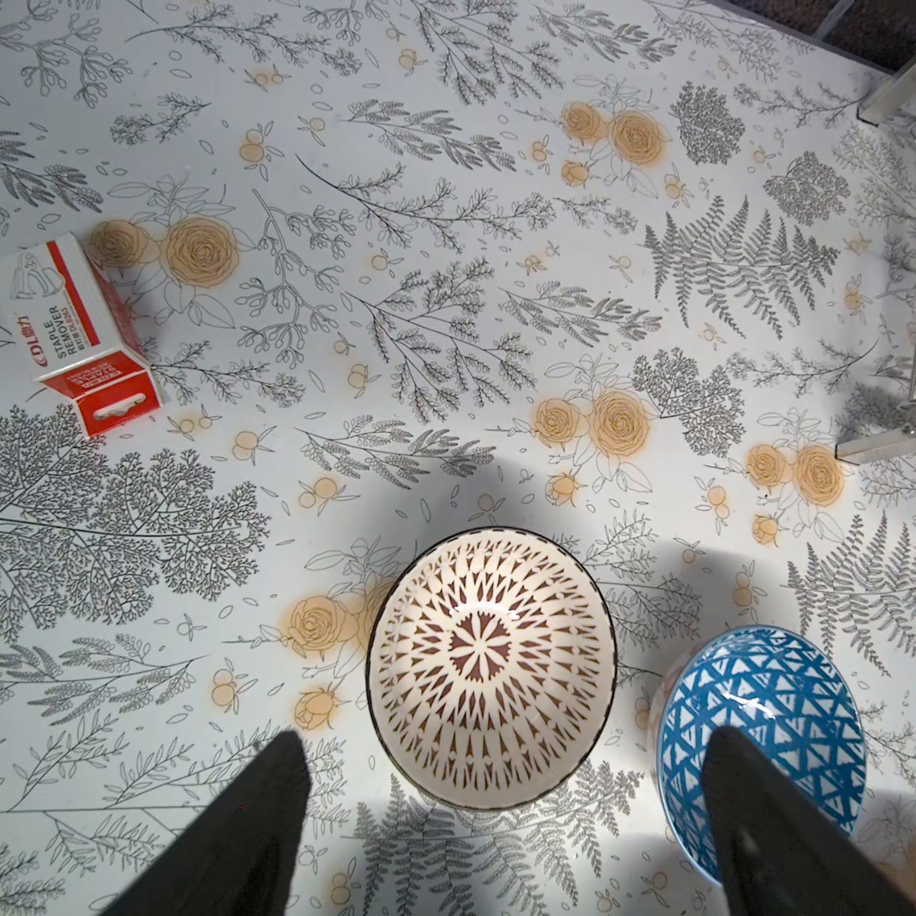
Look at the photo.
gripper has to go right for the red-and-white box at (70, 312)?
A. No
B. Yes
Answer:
A.
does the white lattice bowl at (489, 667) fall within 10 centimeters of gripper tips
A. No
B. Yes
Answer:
A.
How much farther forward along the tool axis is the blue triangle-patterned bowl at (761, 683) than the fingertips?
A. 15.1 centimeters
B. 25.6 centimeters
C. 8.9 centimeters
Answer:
A.
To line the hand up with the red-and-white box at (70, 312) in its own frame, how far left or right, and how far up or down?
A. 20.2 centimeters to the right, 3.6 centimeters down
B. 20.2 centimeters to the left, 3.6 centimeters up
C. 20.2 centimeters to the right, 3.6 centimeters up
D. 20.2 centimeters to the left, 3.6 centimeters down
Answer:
B.
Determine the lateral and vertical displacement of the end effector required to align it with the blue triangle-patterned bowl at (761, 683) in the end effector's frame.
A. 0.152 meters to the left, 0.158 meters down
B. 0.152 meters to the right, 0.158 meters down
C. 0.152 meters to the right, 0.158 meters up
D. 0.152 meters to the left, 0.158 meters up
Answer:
B.
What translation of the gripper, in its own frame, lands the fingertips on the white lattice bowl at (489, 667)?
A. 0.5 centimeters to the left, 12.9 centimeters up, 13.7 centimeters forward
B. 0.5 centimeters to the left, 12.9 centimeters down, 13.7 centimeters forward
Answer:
B.
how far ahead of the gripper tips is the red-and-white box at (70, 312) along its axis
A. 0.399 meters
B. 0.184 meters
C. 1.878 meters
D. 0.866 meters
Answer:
B.
